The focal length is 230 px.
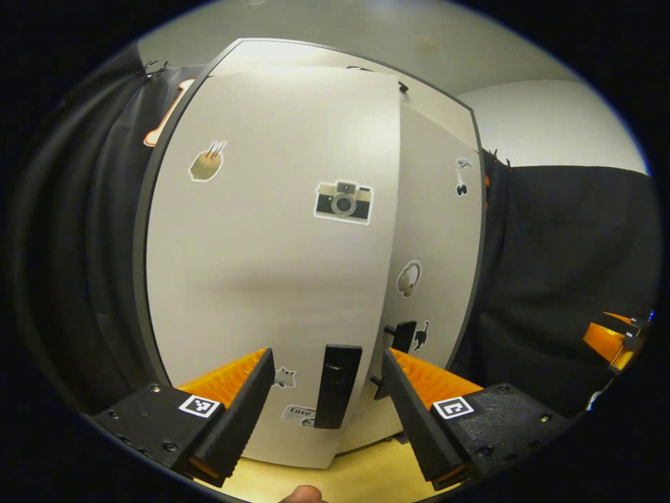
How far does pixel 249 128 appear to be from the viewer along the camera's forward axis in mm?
191

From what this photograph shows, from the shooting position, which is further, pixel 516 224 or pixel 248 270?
pixel 516 224

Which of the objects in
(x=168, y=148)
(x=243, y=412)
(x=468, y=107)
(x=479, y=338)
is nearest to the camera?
(x=243, y=412)

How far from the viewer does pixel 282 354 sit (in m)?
0.21

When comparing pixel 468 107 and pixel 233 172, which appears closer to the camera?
pixel 233 172

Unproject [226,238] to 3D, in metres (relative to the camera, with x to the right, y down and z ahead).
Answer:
(-0.103, -0.014, 0.195)

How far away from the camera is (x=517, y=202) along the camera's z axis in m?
0.78

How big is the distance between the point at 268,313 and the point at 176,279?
0.10 meters

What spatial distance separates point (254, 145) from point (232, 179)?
0.155 ft

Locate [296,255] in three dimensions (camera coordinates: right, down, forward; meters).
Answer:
(-0.038, 0.004, 0.213)

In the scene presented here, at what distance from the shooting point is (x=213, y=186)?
18.7 cm

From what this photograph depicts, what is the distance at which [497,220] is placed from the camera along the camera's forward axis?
0.75 meters

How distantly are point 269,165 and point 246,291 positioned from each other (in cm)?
14.3

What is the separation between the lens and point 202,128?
17.5 centimetres

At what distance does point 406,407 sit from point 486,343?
96.6cm

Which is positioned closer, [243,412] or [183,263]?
[243,412]

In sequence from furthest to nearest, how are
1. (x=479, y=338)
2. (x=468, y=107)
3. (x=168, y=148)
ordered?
(x=479, y=338), (x=468, y=107), (x=168, y=148)

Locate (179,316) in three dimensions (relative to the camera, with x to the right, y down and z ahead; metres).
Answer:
(-0.162, 0.076, 0.182)

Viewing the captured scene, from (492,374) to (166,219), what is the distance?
1.33 m

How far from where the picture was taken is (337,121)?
0.22 metres

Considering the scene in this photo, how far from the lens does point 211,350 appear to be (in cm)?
19.3

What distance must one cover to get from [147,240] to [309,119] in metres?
0.23

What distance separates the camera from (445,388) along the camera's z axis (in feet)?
0.27
